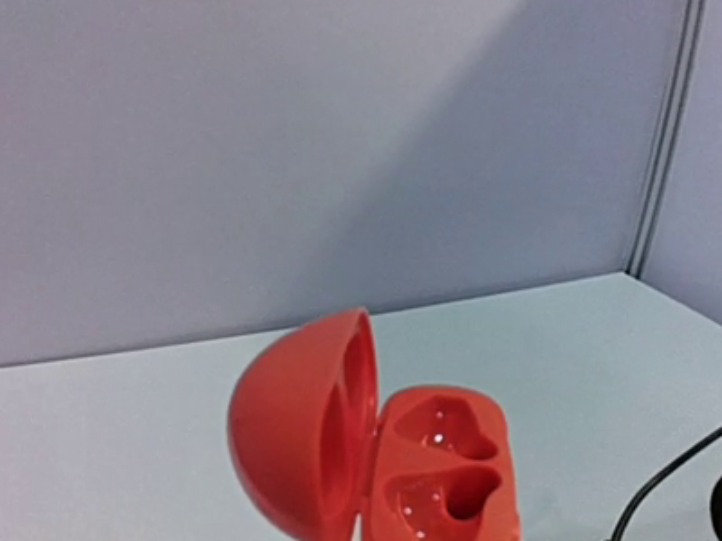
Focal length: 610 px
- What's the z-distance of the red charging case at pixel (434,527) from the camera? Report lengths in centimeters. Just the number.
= 7.4
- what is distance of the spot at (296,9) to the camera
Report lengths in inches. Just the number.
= 22.5
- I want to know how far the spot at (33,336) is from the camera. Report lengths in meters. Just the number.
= 0.567
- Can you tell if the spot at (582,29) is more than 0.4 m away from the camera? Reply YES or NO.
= YES
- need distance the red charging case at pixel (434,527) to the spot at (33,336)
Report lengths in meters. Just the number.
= 0.603
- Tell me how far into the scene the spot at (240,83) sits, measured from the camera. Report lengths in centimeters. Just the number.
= 57.7
